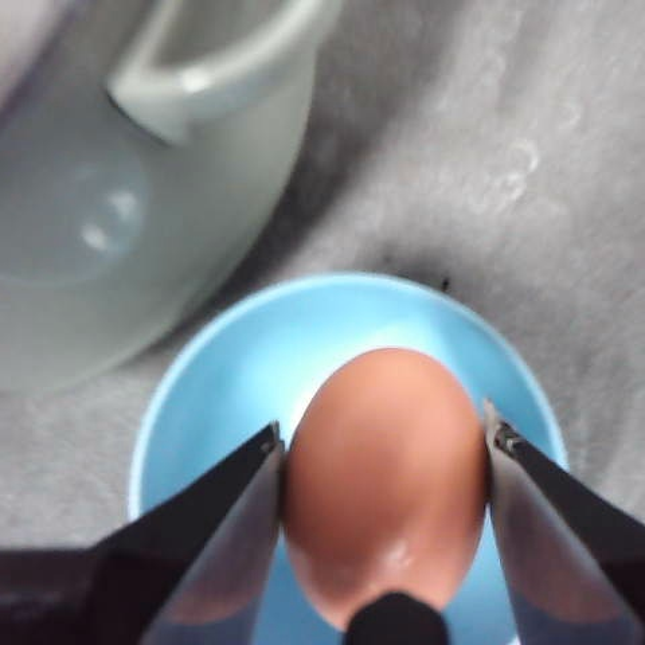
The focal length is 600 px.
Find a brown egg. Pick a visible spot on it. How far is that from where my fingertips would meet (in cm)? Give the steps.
Where the fingertips would meet: at (386, 437), depth ≈ 13.4 cm
Brown egg: at (386, 462), depth ≈ 11.0 cm
Ahead = object depth - fingertip depth = 11.0 - 13.4 = -2.4 cm
Right of the fingertips ≈ 0.0 cm
Down from the fingertips ≈ 0.0 cm
Straight-line distance = √(ahead² + right² + down²) = √((-2.4)² + 0.0² + 0.0²) = 2.4 cm
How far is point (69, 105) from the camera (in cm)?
11.0
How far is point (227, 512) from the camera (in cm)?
9.1
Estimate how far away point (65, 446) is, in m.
0.234
